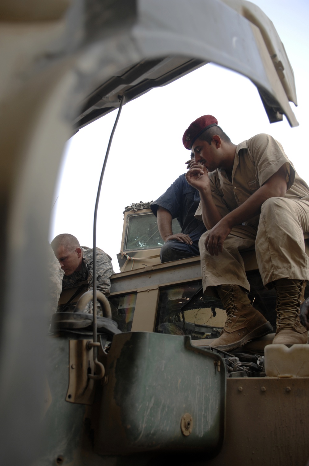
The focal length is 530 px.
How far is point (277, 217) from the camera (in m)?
2.315
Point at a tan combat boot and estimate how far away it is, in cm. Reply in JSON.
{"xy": [239, 319], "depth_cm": 237.8}
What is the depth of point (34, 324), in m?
1.070
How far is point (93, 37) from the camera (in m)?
1.134
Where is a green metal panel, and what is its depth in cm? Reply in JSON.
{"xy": [160, 396], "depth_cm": 160.7}
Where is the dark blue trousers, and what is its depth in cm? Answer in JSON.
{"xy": [180, 248], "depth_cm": 303.5}
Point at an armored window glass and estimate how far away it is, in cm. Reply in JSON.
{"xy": [189, 312], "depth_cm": 272.9}
